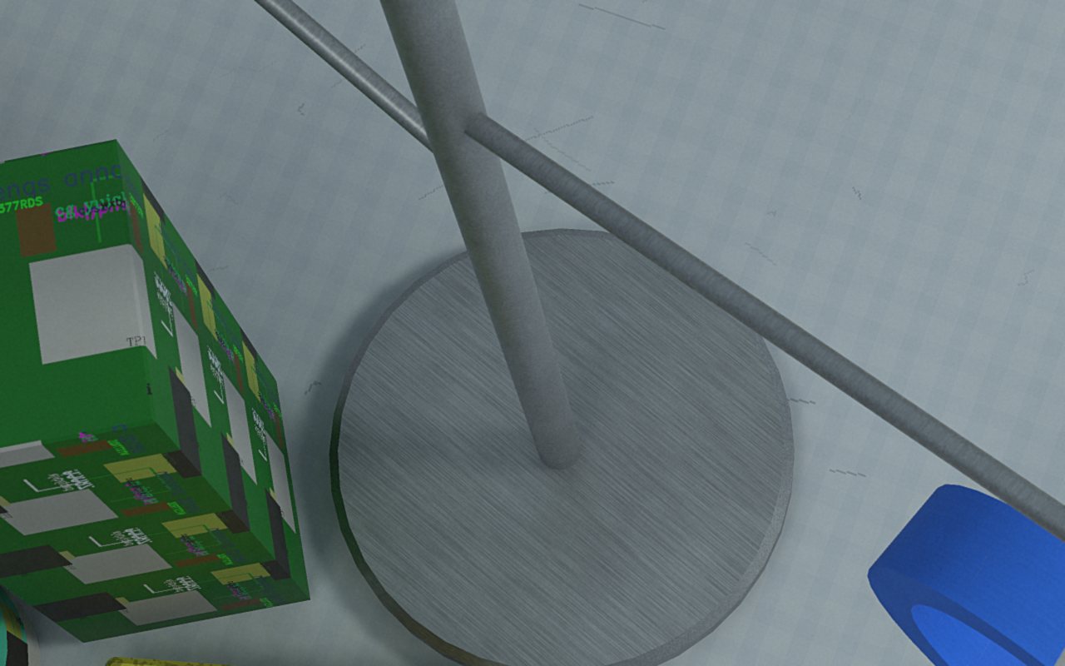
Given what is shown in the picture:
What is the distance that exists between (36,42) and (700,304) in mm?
224

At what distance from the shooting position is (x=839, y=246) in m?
0.85

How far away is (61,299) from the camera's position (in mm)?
637

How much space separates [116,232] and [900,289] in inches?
11.32

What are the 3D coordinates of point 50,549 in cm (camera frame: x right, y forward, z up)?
(-12.0, 72.1, -5.4)

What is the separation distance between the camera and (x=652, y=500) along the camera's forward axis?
821 mm

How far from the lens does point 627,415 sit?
2.718 feet

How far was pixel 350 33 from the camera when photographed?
88.2cm

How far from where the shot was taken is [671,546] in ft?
2.68

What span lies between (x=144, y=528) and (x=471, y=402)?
0.468 ft

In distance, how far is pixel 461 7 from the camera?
34.70 inches

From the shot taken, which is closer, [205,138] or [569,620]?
[569,620]

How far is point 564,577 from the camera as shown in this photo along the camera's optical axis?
2.682ft

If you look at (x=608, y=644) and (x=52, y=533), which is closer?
(x=52, y=533)

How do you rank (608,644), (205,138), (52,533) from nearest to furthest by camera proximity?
(52,533)
(608,644)
(205,138)

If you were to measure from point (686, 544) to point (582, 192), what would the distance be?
29.8 cm

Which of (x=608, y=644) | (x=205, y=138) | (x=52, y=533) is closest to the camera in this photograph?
(x=52, y=533)

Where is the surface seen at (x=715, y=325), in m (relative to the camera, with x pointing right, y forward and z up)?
(0.053, 0.833, 0.002)

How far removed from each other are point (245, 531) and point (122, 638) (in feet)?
0.37

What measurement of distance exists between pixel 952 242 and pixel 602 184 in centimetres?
10.5

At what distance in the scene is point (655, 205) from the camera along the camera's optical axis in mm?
859

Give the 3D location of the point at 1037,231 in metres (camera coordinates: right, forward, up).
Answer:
(0.148, 0.848, 0.030)

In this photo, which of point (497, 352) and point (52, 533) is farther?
point (497, 352)
